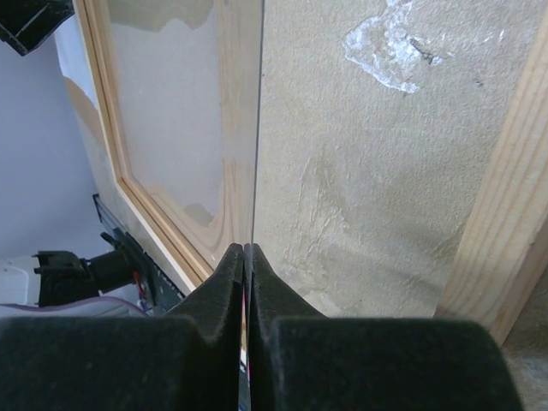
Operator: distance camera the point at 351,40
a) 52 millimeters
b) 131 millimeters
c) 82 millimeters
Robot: b
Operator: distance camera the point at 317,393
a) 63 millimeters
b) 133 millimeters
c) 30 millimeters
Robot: c
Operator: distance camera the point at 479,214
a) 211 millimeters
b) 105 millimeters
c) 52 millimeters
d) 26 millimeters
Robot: b
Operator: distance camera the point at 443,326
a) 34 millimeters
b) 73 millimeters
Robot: a
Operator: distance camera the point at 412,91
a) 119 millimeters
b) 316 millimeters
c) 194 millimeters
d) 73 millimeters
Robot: a
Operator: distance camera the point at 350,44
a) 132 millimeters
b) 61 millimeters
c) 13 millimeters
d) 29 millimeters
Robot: a
